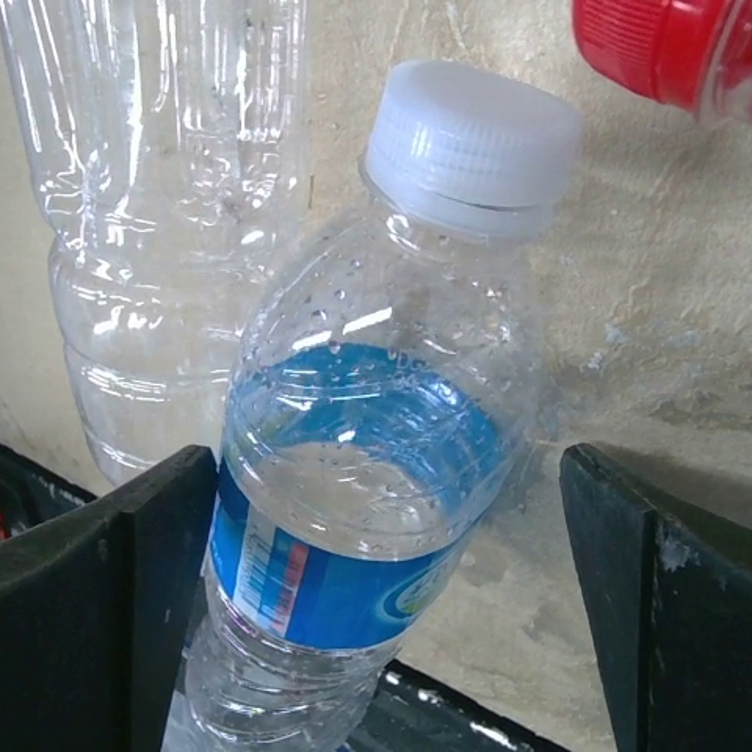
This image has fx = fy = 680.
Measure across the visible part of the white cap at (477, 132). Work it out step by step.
Actual span ≈ 2.6 cm
Edge pixels: (449, 226), (495, 75)
Span in the image = √((495 - 449)² + (226 - 75)²) = 158 px
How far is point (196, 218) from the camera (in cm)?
21.2
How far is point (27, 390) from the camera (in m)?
0.39
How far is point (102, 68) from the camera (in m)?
0.22
